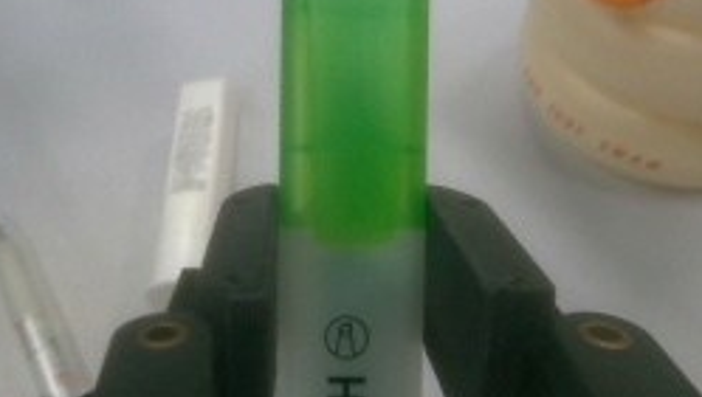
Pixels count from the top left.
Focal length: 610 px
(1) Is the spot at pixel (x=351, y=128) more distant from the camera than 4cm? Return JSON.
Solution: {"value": true}
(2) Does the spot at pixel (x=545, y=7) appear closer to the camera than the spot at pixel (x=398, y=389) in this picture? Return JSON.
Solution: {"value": false}
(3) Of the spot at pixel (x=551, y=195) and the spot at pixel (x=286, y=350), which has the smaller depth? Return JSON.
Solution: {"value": "spot at pixel (x=286, y=350)"}
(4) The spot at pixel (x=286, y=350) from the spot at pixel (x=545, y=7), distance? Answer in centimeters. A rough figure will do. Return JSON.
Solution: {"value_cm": 14}
